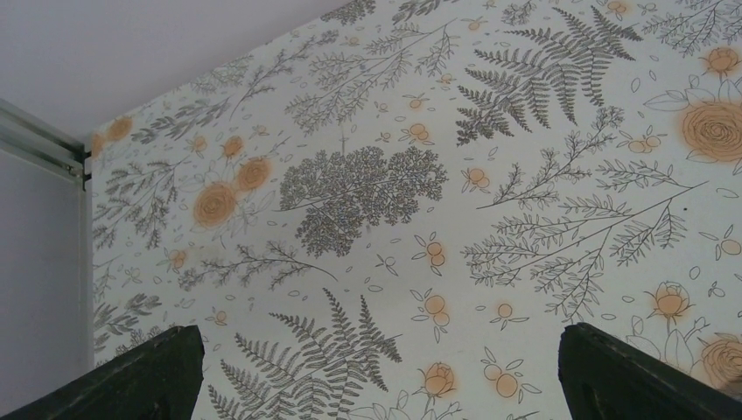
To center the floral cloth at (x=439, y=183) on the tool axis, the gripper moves 0.04 m right and 0.03 m down.
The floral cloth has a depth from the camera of 0.27 m.
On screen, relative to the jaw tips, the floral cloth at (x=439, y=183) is higher.
